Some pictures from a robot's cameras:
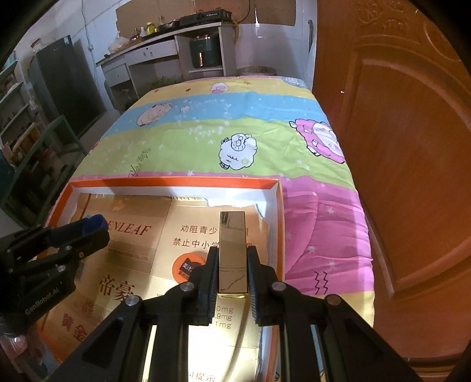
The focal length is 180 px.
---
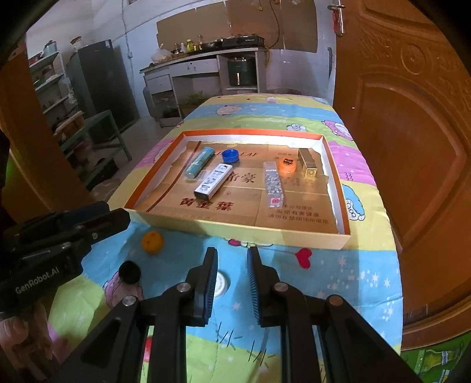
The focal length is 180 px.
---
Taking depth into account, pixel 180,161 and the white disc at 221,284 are 26 centimeters apart.
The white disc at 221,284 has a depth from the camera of 17 centimeters.
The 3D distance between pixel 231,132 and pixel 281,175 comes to 15 centimeters.
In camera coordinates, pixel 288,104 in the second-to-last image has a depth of 30 centimeters.
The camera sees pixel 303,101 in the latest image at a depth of 55 centimeters.
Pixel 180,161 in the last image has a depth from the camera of 34 centimeters.
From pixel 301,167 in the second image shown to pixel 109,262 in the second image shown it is 34 centimeters.
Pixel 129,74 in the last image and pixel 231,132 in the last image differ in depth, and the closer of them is pixel 231,132 in the last image.
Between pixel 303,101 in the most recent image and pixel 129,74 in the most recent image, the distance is 268 centimeters.
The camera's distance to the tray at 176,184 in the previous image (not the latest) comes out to 17 centimeters.
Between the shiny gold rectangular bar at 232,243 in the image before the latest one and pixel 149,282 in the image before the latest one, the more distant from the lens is pixel 149,282 in the image before the latest one.
